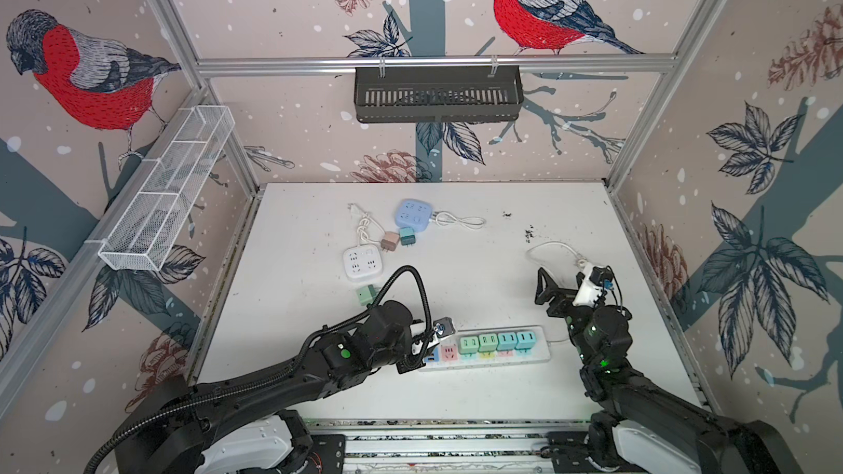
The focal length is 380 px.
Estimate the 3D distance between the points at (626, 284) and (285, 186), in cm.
106.0
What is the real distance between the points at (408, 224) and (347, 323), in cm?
50.7
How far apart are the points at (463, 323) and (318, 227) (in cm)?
52.6
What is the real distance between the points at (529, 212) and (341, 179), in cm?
61.8
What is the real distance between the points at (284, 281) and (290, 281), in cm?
1.8
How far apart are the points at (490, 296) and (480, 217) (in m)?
0.266
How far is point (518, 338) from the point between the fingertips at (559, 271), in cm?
17.3
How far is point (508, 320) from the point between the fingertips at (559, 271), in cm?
18.7
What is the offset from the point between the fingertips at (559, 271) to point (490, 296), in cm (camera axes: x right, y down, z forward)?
-12.7, 8.4, 13.2
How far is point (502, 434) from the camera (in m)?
0.782
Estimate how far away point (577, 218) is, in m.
1.148
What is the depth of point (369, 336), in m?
0.608
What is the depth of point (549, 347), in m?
0.869
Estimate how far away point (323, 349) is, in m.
0.583
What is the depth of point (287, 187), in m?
1.246
